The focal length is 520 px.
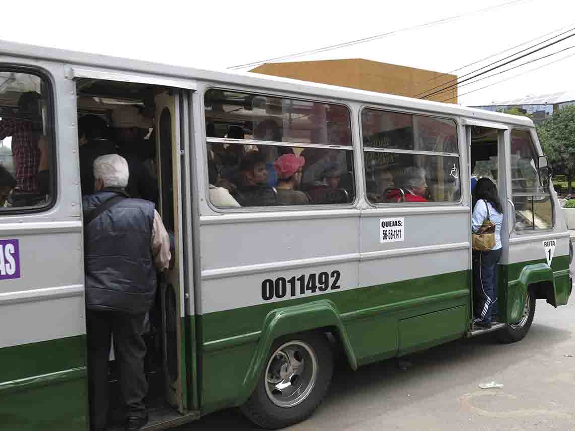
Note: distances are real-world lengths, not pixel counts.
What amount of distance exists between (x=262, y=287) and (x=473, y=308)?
2.77 metres

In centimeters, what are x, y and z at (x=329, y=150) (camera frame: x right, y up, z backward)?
(31, 48, -386)

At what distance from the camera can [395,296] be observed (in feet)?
13.8

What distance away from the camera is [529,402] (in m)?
4.14

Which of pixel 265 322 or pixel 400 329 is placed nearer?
pixel 265 322

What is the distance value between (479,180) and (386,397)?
2420 mm

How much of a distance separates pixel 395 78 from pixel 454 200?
1419 cm

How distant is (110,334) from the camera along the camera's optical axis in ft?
9.95

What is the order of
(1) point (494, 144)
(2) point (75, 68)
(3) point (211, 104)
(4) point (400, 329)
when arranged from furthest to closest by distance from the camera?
1. (1) point (494, 144)
2. (4) point (400, 329)
3. (3) point (211, 104)
4. (2) point (75, 68)

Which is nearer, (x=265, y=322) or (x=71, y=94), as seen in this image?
(x=71, y=94)

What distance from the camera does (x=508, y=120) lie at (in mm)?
5310

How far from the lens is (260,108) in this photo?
139 inches

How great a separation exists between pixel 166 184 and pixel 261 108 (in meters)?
0.82

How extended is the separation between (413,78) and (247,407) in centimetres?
1698

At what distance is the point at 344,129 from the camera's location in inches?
155

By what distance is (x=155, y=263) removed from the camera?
120 inches

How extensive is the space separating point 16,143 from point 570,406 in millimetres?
4269

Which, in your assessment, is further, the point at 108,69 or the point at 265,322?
the point at 265,322

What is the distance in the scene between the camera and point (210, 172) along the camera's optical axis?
326 centimetres

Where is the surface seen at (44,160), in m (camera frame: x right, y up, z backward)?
(-1.27, 0.29, -2.72)

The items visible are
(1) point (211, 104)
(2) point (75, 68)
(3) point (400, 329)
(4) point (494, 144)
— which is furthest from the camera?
(4) point (494, 144)

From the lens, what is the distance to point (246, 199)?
3.45 meters

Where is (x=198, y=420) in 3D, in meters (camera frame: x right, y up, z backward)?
(-0.66, -1.53, -3.89)
